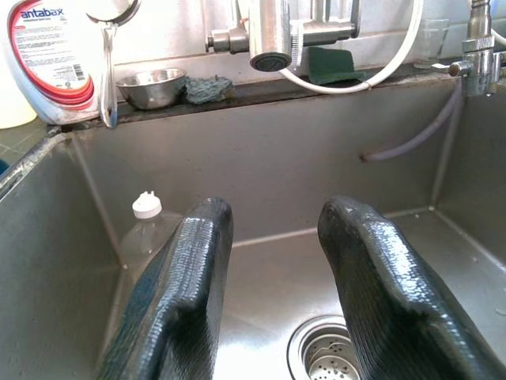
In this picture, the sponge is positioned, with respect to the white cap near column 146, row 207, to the right.
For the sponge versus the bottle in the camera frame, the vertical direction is up.
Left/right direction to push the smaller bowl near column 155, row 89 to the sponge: right.
